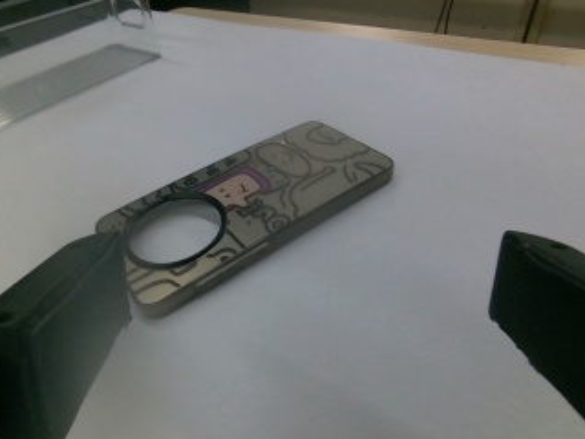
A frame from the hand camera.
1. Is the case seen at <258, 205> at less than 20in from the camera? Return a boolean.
True
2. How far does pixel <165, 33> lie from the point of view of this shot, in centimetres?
Around 50.0cm
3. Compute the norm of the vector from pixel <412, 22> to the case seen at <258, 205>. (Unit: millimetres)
Around 1464mm
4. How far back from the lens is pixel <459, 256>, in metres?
Around 0.194m
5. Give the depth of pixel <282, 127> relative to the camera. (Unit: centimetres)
Around 30.0cm
